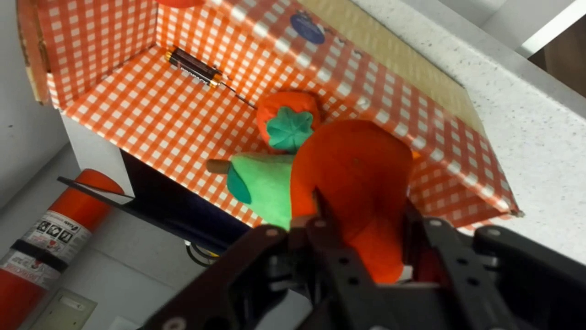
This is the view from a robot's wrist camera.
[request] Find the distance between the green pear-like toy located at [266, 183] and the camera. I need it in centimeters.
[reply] About 26.5 cm.
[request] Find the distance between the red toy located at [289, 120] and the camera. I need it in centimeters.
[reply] About 27.3 cm.
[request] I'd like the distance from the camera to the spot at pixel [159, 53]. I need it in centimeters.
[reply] About 28.5 cm.
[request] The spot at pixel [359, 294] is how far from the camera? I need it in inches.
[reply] About 3.3 in.
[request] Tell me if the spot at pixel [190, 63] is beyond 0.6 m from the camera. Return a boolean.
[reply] False
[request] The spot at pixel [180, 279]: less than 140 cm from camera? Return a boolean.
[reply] True
